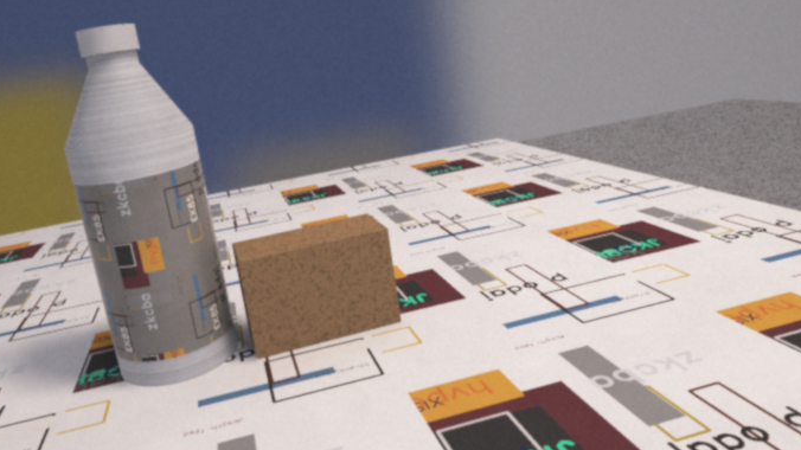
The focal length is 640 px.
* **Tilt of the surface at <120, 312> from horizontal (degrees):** 90
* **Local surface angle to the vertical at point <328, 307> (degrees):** 0
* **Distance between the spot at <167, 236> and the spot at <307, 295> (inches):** 3.3
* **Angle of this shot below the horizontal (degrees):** 17
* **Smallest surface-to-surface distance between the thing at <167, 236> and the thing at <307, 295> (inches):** 0.3
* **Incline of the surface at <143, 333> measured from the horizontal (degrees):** 90
